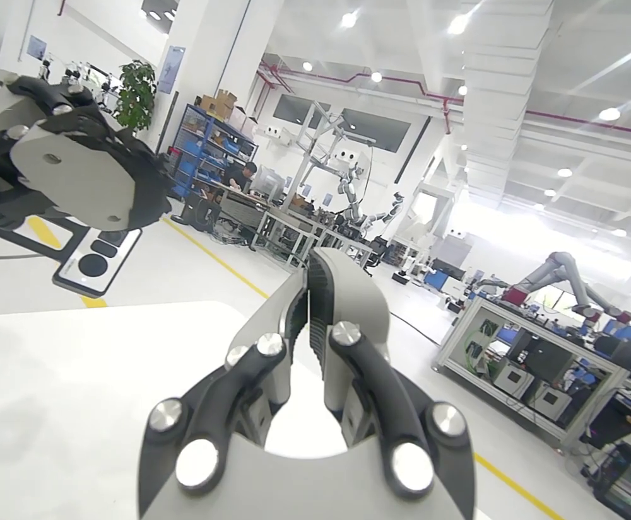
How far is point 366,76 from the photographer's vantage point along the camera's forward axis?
621.4 cm

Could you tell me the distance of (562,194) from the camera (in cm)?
570.4

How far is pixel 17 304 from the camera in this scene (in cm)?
130.2

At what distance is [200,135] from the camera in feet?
15.46

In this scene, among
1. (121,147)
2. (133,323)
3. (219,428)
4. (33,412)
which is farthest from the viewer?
(133,323)

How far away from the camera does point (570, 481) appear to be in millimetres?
2118

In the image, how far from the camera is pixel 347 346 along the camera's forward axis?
0.08 m

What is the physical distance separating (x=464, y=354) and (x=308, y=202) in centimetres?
322.9

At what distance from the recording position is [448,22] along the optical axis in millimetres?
4218

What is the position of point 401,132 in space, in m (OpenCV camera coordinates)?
(1.913, -2.854, 6.403)

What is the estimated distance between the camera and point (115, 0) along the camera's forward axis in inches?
218.56

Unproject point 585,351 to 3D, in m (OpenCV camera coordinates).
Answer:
(2.413, 0.827, 2.581)

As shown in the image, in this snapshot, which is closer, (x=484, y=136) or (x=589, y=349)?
(x=589, y=349)

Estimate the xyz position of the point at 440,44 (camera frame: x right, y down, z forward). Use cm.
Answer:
(195.0, -338.8, 457.9)

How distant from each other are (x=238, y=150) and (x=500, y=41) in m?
4.12

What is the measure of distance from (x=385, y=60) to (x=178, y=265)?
5696 mm

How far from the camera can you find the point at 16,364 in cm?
32.1

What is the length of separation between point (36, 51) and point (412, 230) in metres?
8.11

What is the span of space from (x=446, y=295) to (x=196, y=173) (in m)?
5.62

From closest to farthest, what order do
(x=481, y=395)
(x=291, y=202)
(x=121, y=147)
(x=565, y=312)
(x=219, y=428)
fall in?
1. (x=219, y=428)
2. (x=121, y=147)
3. (x=481, y=395)
4. (x=565, y=312)
5. (x=291, y=202)

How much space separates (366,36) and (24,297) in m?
6.39

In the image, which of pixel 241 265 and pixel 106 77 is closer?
pixel 241 265

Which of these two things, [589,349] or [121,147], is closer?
[121,147]
